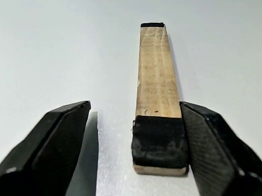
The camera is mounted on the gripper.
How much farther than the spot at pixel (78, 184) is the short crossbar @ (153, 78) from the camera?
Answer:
About 24 millimeters.
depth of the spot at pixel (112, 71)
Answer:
About 138 millimeters.
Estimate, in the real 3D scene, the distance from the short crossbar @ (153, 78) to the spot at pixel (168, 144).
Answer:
About 49 millimeters.
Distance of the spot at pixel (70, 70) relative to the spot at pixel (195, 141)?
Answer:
About 122 millimeters.
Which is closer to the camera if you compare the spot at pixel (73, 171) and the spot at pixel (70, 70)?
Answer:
The spot at pixel (73, 171).
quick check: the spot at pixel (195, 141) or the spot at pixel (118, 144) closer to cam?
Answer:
The spot at pixel (195, 141).
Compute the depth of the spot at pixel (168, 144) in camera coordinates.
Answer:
About 74 millimeters.
